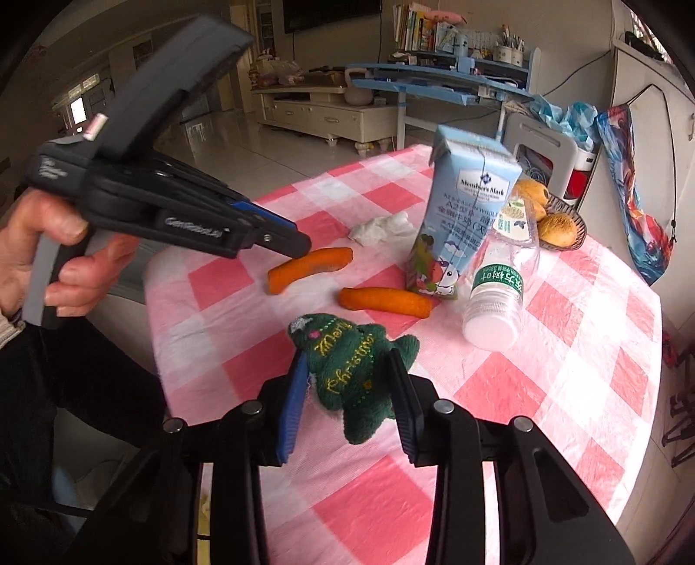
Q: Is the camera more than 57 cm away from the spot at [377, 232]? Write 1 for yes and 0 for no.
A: 0
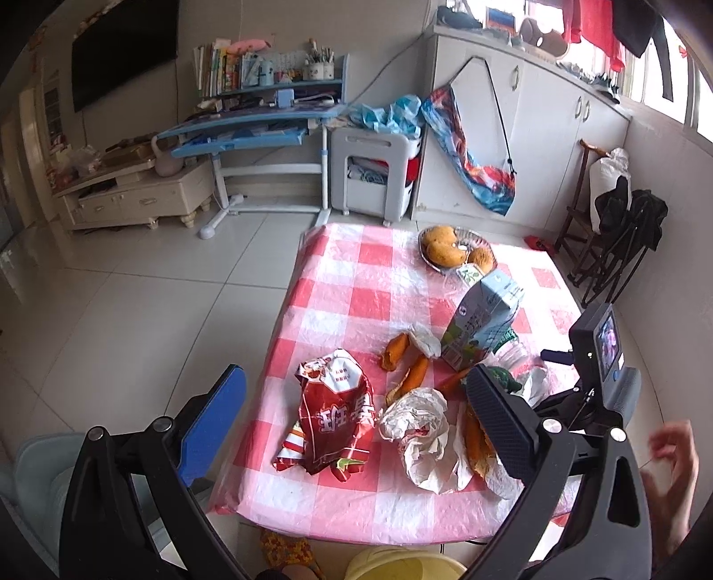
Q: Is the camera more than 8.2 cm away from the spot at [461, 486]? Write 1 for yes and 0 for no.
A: 1
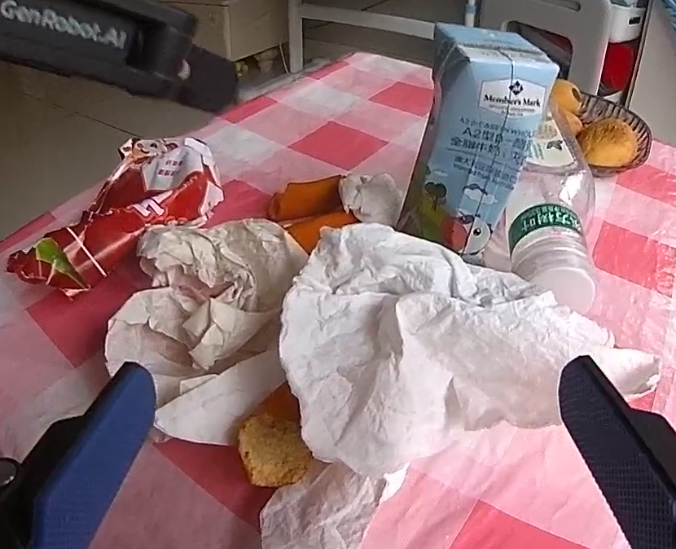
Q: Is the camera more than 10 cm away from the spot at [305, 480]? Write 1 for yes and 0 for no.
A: 1
